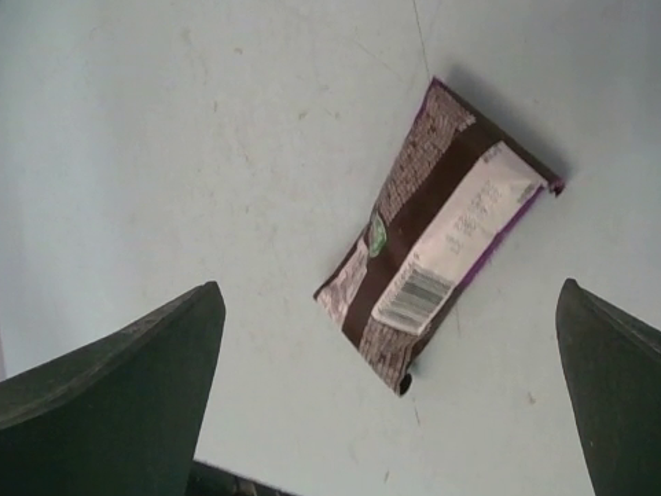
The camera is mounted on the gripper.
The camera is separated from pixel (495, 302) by 21.9 cm.
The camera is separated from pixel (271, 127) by 30.5 cm.
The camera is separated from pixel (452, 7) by 21.5 cm.
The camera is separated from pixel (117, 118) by 43.6 cm.
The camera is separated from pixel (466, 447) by 23.8 cm.
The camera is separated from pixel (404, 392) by 25.9 cm.
